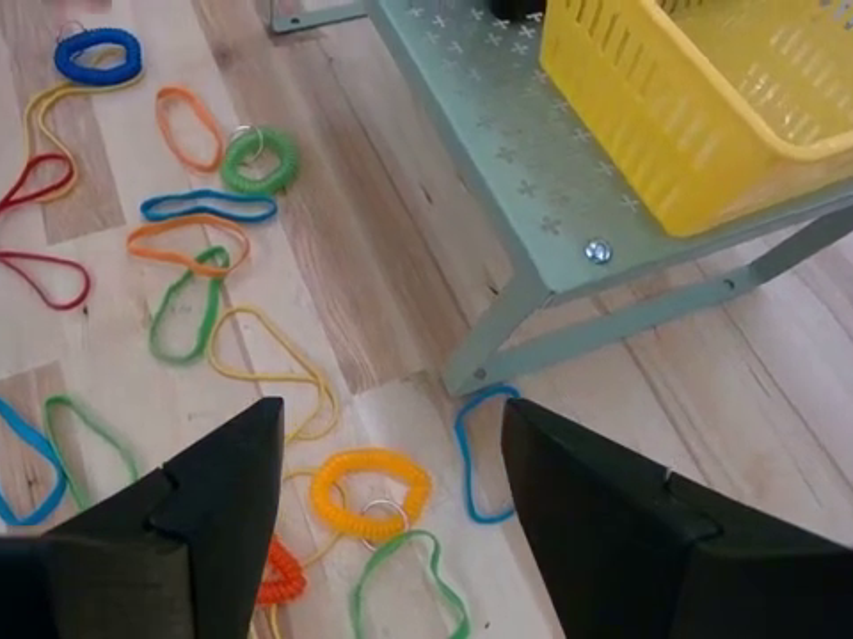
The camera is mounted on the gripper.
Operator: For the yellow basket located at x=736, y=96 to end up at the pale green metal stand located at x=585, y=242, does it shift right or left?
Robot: left
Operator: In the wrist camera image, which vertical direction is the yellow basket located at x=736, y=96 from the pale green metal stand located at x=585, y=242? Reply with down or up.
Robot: up
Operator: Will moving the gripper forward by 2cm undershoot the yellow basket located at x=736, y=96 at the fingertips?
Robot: Yes.
